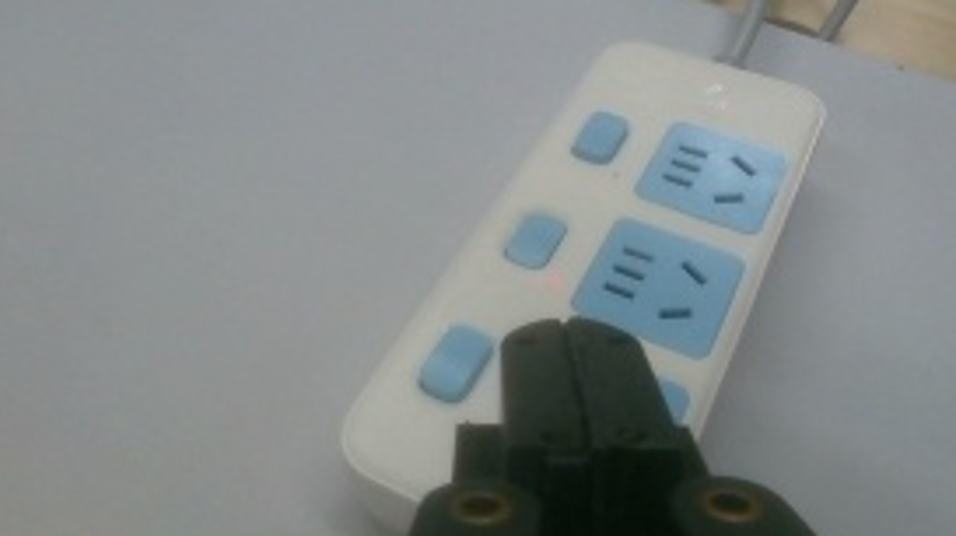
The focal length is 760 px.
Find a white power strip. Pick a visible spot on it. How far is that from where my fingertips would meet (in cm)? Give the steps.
Where the fingertips would meet: pixel (556, 376), depth: about 11.2 cm
White power strip: pixel (628, 232), depth: about 19.6 cm
Ahead = object depth - fingertip depth = 19.6 - 11.2 = 8.4 cm
Right of the fingertips: about 2.5 cm
Down from the fingertips: about -3.2 cm
Total distance = sqrt(ahead^2 + right^2 + down^2) = sqrt(8.4^2 + 2.5^2 + (-3.2)^2) = 9.3 cm
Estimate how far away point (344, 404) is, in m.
0.202
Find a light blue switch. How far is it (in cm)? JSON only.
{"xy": [453, 366], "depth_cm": 17.2}
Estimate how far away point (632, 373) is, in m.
0.096
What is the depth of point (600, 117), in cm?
22.1
